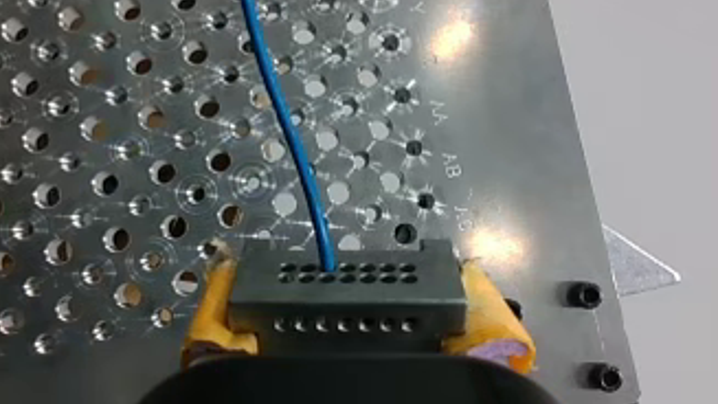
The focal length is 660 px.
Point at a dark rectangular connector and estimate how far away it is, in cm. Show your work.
Location: (383, 306)
Edge pixels: (231, 297), (464, 297)
Span in pixels = 464 - 231 = 233 px
True span: about 3.8 cm
Depth = focal length * true span / span in pixels = 660 * 3.8 / 233 = 10.8 cm
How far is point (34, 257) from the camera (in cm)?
23.0
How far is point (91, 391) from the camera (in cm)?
22.8
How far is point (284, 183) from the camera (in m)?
0.24
